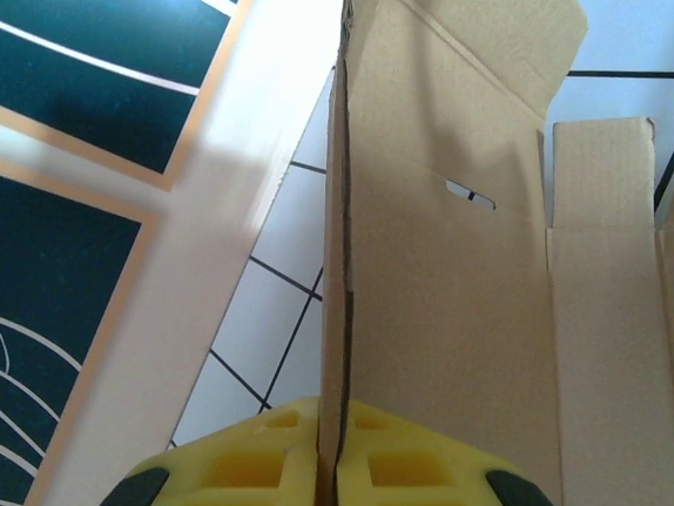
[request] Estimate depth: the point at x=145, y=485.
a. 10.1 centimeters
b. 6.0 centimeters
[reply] b.
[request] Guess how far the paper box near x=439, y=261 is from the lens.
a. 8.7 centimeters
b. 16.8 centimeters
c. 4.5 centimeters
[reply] b.
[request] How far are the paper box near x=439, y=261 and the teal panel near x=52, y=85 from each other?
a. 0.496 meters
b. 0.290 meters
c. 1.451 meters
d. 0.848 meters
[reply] b.
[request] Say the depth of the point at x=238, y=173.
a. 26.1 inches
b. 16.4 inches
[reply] b.
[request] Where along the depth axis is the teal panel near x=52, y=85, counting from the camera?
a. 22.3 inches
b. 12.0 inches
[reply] b.
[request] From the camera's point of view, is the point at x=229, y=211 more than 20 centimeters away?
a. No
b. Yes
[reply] b.
